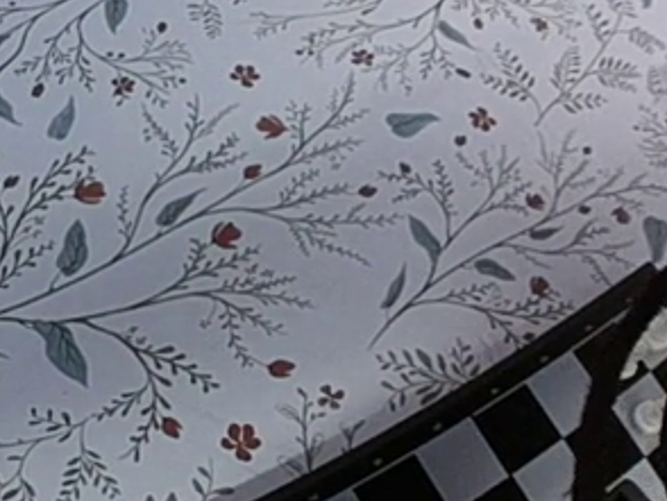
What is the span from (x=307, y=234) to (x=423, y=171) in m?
0.08

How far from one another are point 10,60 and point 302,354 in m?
0.24

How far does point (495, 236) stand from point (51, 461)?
249 mm

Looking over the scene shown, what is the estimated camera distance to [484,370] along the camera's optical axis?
370mm

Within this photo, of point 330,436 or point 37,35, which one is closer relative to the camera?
point 330,436

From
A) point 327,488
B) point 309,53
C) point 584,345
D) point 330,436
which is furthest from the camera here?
point 309,53

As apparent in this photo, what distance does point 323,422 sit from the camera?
1.127 ft

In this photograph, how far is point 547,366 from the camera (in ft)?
1.18

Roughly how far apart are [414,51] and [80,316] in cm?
26.0

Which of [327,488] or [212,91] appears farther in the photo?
[212,91]

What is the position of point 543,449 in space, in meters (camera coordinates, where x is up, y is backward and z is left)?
(-0.090, -0.338, -0.097)

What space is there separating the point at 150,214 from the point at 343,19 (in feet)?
0.61

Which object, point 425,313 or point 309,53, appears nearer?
point 425,313

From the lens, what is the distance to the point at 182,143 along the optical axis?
406mm

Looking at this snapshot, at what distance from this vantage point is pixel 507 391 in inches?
13.73

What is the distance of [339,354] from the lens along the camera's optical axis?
0.36 meters

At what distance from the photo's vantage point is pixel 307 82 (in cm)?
44.1

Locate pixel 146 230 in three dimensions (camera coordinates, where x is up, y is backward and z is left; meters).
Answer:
(0.010, -0.376, 0.093)

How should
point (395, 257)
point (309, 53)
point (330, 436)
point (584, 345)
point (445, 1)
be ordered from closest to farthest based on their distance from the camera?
point (330, 436), point (584, 345), point (395, 257), point (309, 53), point (445, 1)

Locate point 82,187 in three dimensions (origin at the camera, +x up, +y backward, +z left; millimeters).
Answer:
(32, -381, 128)

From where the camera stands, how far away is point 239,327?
1.179 feet

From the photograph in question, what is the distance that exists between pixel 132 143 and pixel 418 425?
20.8cm

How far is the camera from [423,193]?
416 mm
